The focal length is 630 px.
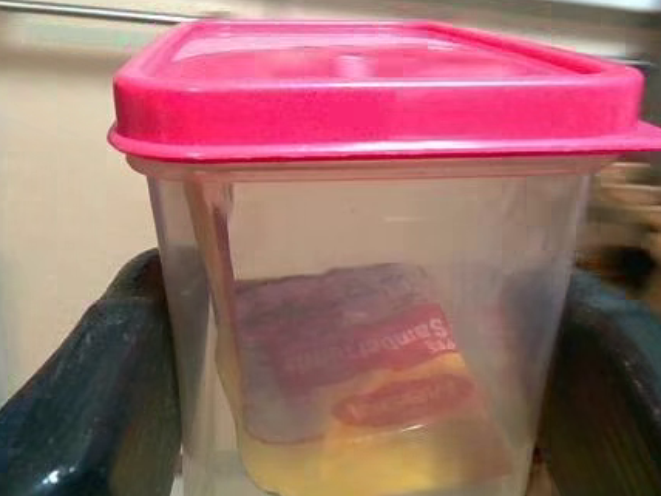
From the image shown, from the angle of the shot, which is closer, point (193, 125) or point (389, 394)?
point (193, 125)

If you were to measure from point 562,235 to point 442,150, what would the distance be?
20 mm

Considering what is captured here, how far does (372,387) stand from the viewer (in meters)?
0.088

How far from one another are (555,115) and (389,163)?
0.059 feet

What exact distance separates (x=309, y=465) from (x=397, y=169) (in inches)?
1.89

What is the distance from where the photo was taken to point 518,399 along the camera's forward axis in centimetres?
8.7

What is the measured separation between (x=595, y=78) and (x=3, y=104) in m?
0.612

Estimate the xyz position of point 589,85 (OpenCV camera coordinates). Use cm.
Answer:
(2.7, -1.7, 6.5)

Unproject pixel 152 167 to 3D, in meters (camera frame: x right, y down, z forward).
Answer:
(-0.019, -0.009, 0.066)

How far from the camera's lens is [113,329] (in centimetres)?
7.1

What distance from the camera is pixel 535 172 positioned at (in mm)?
69

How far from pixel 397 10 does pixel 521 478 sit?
0.551 m

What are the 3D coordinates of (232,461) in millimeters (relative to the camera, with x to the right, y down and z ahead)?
(-14, 31, 91)

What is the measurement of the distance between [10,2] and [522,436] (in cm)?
56.4

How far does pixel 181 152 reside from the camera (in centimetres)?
6.3

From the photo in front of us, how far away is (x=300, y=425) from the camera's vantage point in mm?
89

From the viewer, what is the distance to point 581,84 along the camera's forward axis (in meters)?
0.064

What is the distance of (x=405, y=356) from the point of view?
0.086 meters

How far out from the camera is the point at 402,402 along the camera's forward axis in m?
0.089

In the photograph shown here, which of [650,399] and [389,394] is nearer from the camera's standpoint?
[650,399]
